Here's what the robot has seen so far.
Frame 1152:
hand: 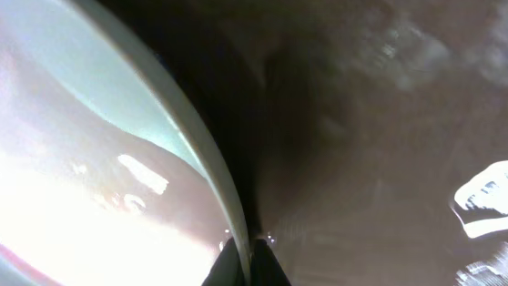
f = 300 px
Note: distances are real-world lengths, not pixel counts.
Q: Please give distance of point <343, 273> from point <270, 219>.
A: Just about 0.030 meters.
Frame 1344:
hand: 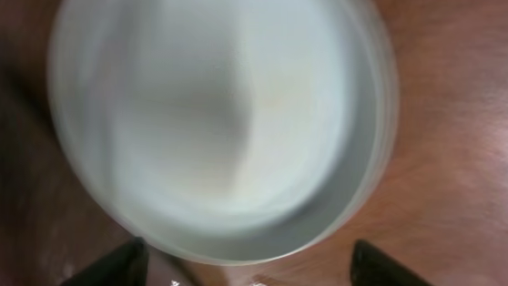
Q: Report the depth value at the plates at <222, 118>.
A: Looks like 0.187 meters.
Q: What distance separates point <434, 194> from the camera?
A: 0.168 meters from the camera.
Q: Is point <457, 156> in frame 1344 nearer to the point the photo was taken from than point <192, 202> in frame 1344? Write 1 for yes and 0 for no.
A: 1
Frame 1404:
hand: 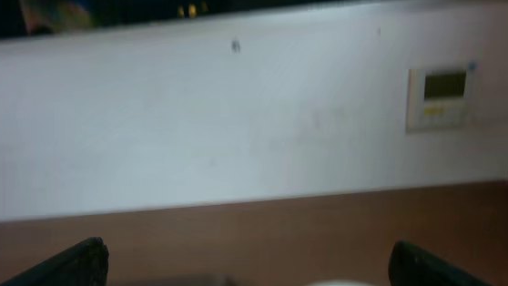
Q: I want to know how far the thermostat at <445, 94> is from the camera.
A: 0.617 meters.
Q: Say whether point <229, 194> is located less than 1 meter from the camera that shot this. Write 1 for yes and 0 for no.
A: 1
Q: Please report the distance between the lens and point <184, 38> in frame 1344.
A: Roughly 0.176 meters from the viewpoint.
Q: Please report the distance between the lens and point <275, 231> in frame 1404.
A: About 0.555 meters from the camera.
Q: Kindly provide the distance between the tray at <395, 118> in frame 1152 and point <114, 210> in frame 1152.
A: Roughly 0.102 meters.
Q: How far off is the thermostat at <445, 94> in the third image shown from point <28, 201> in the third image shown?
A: Straight line: 0.951 meters.
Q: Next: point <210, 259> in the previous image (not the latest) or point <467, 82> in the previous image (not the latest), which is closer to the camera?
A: The nearer one is point <467, 82> in the previous image (not the latest).
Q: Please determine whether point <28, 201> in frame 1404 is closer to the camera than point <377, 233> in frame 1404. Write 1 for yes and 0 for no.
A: 0
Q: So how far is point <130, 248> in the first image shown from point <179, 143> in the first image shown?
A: Just about 0.061 meters.
